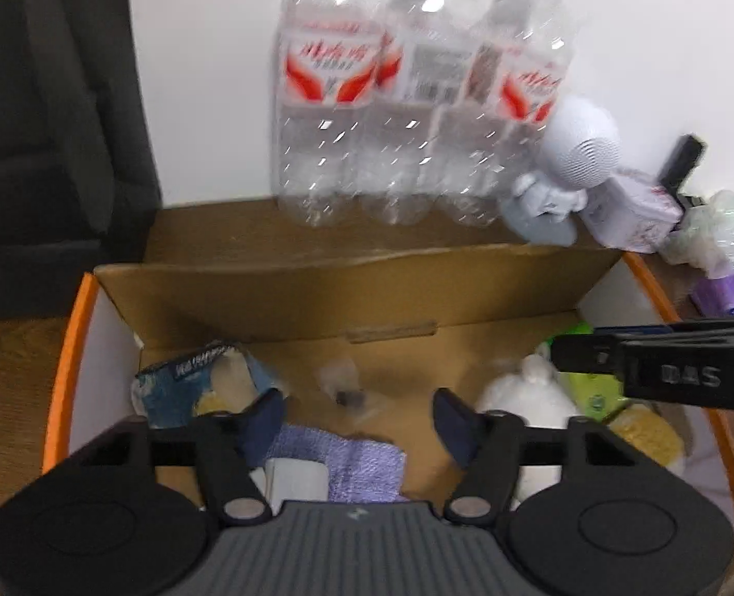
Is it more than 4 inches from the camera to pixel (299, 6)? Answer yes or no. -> yes
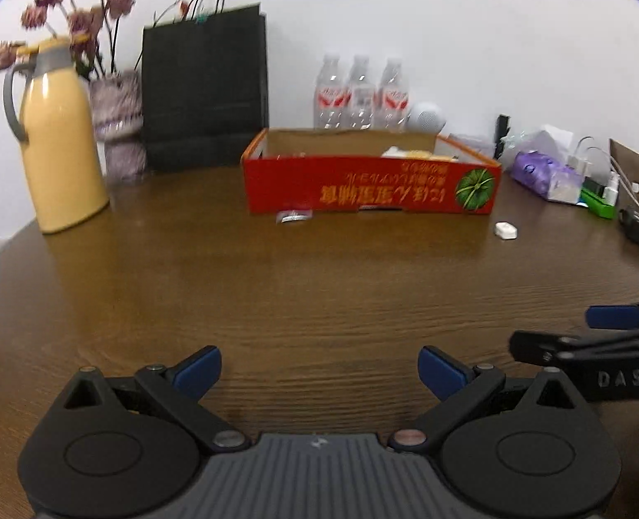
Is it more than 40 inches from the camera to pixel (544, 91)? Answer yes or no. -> no
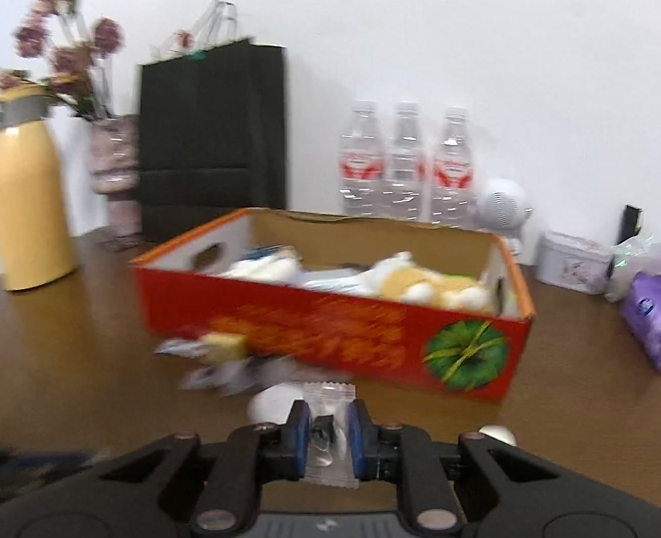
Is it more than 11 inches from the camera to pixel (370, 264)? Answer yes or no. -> yes
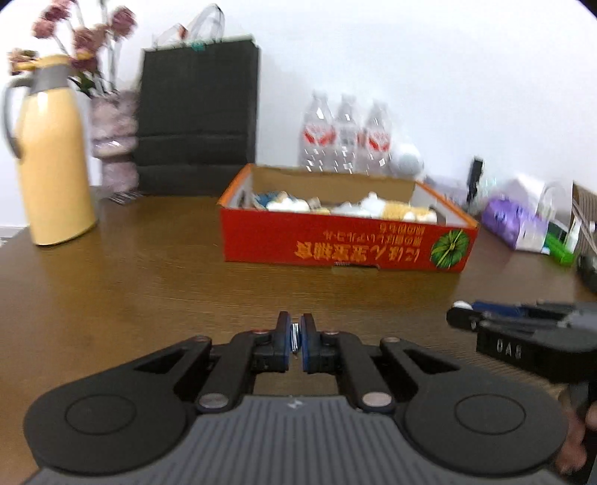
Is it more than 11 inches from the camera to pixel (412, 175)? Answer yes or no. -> yes
